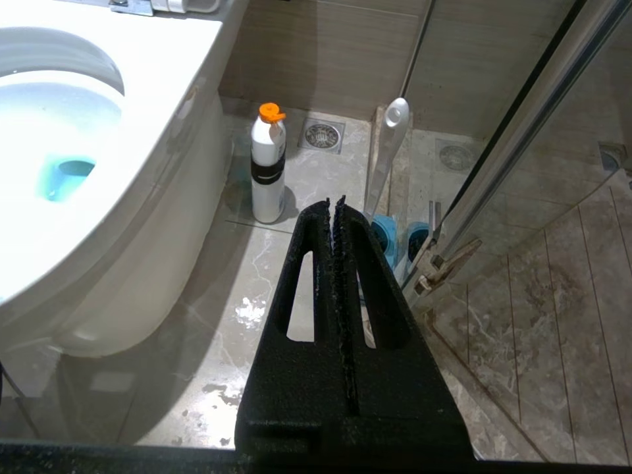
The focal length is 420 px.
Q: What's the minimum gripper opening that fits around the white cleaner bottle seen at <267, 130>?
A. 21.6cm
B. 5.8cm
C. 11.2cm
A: B. 5.8cm
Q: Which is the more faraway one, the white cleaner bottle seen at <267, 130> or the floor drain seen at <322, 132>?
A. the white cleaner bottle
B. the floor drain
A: B. the floor drain
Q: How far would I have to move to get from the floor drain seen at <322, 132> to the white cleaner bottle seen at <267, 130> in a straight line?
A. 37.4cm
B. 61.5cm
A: A. 37.4cm
